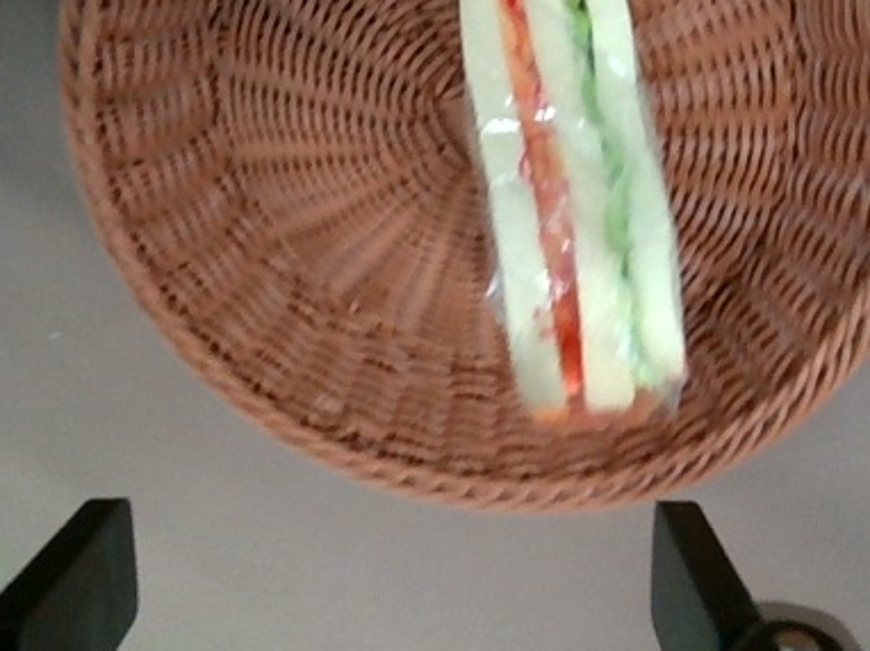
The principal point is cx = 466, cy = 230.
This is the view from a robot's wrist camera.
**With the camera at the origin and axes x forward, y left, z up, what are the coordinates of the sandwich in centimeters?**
(23.7, -3.2, -0.1)

